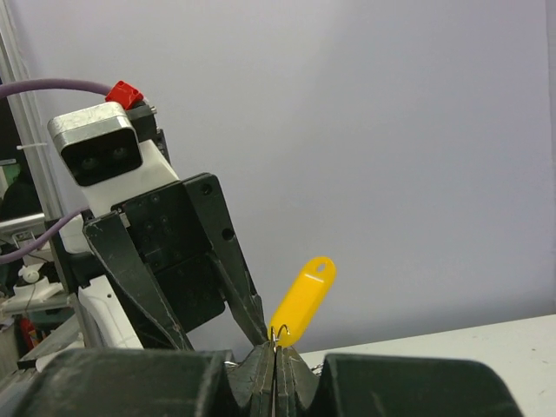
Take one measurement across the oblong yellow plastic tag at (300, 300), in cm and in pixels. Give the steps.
Physical size ≈ 1.5 cm
Endpoints: (287, 292), (316, 309)
Apparent size = sqrt((316 - 287)^2 + (309 - 292)^2) = 34 px
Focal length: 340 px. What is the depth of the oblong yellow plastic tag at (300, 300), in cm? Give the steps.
Depth = focal length * physical size / apparent size = 340 * 1.5 / 34 = 15.0 cm
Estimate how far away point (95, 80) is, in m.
0.658
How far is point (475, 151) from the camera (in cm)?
67.2
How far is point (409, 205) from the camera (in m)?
0.701
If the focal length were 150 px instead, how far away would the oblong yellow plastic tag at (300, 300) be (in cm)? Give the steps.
Depth = focal length * physical size / apparent size = 150 * 1.5 / 34 = 6.6 cm
